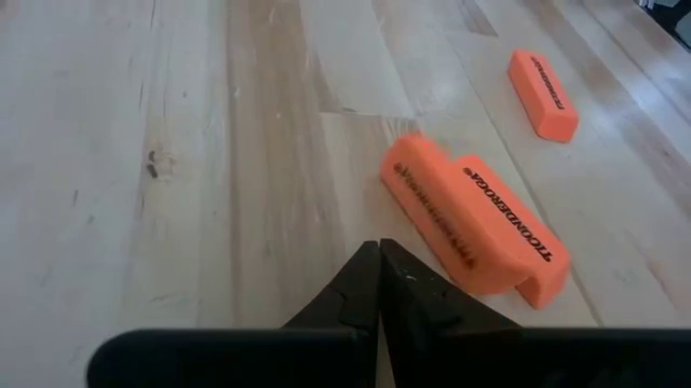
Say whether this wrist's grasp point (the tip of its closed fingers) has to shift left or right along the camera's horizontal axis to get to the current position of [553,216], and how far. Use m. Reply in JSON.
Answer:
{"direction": "right", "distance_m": 0.094}

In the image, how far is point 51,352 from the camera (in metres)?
0.098

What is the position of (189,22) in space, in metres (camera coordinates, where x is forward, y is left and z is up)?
(0.193, 0.088, 0.098)

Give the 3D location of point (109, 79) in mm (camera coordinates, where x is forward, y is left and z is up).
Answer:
(158, 109, 54)

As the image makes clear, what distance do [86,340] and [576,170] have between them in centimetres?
24.0

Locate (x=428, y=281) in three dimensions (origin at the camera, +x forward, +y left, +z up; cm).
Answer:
(7.6, -1.8, -1.8)

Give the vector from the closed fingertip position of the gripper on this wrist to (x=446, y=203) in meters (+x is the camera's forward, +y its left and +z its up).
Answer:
(0.025, -0.028, 0.017)

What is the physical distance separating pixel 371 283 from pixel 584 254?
0.141 m

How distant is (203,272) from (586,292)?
16.0cm

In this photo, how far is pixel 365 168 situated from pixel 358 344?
5.24 inches

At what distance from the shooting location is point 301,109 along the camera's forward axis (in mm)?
177

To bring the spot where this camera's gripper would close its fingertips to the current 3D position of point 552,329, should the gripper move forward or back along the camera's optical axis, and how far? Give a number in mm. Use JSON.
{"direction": "back", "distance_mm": 74}

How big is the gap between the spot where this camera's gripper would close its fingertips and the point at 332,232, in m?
0.037

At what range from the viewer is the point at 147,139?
5.76 inches

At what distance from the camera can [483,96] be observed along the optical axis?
8.81 inches

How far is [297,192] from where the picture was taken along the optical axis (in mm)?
150

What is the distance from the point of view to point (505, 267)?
121 mm

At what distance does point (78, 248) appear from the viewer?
11.7cm

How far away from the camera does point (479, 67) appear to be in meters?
0.242

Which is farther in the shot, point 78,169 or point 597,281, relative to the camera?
point 597,281

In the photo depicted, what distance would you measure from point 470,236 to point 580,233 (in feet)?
0.279

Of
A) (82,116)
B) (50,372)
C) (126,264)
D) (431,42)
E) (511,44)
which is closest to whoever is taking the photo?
(50,372)

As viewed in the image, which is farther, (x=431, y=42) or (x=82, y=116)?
(x=431, y=42)

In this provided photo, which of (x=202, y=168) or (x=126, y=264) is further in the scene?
(x=202, y=168)

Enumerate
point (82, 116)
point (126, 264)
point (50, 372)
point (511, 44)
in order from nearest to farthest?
point (50, 372) → point (126, 264) → point (82, 116) → point (511, 44)

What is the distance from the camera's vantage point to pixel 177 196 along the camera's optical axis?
136 mm

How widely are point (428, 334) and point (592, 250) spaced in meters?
0.151
